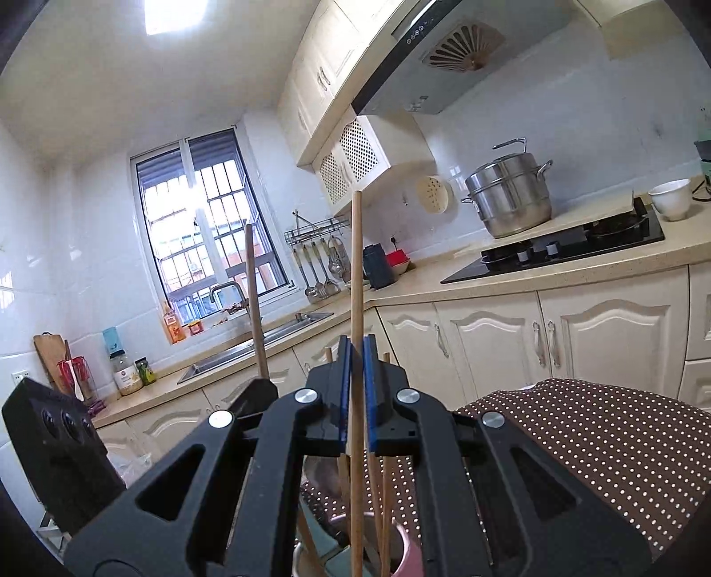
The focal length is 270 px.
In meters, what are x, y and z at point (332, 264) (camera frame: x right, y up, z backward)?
(-0.154, 0.069, -1.805)

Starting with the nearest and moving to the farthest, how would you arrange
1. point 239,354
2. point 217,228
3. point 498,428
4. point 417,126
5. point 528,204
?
point 498,428, point 528,204, point 239,354, point 417,126, point 217,228

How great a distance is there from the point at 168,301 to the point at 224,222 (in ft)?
2.13

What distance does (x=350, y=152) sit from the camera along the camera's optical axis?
1.42 m

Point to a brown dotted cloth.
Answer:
(599,444)

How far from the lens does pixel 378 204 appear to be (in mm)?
1880

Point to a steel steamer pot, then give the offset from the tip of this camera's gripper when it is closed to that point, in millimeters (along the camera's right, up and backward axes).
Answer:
(510, 195), offset (477, 282, -597)

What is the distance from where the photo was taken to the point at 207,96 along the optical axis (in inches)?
52.06

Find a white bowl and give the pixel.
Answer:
(670, 197)

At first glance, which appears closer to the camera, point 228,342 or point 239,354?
point 239,354

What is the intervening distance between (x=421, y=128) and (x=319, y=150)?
70.7 cm

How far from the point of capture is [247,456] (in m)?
0.06

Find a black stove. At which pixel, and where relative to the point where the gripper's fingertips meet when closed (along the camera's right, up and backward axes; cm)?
(577, 248), offset (58.1, 10.6, -41.3)

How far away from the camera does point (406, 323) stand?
108.5cm

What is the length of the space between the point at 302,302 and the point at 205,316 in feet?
2.12

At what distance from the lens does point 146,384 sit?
3.620ft

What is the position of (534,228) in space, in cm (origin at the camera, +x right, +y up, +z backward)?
(54.3, 14.1, -69.9)

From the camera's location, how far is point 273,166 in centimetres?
174.1

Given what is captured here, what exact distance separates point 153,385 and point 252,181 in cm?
144.2

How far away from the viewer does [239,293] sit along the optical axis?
1425 millimetres

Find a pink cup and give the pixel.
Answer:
(410, 554)

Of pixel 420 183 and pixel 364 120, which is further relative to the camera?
pixel 420 183
